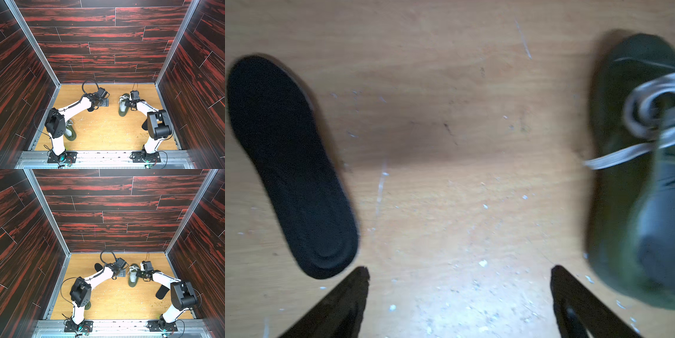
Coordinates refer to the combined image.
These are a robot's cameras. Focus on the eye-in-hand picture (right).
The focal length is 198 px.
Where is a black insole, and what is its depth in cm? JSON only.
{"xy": [287, 168], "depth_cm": 20.6}
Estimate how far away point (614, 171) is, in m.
0.21
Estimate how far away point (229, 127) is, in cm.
20.8
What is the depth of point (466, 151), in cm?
22.5
